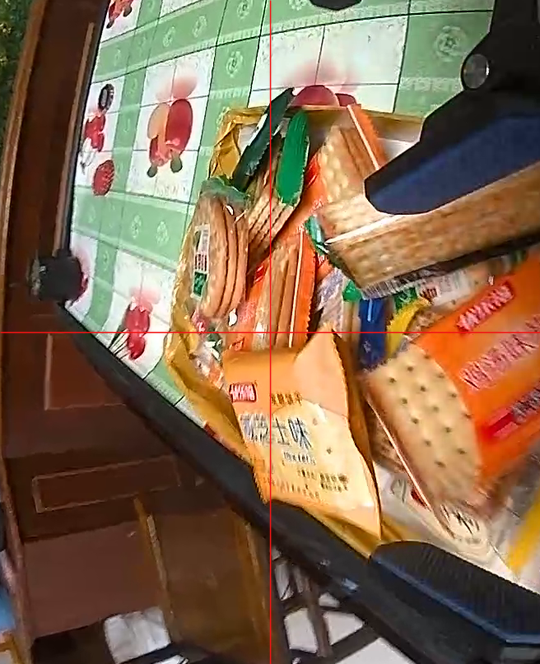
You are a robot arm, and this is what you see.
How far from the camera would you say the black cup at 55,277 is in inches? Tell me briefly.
The camera is separated from the black cup at 55,277 by 23.0 in.
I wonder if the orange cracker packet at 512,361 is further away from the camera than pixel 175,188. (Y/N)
N.
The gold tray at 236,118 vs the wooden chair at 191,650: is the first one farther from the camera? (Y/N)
N.
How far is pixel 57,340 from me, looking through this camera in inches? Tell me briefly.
Pixel 57,340 sits 50.7 in from the camera.
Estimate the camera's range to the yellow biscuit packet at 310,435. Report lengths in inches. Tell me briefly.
In camera coordinates, the yellow biscuit packet at 310,435 has a depth of 7.3 in.
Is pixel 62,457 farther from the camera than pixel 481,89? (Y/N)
Y.
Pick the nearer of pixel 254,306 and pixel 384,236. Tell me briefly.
Of pixel 254,306 and pixel 384,236, the shallower in depth is pixel 384,236.
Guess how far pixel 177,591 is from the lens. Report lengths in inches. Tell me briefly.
Looking through the camera, pixel 177,591 is about 38.5 in away.
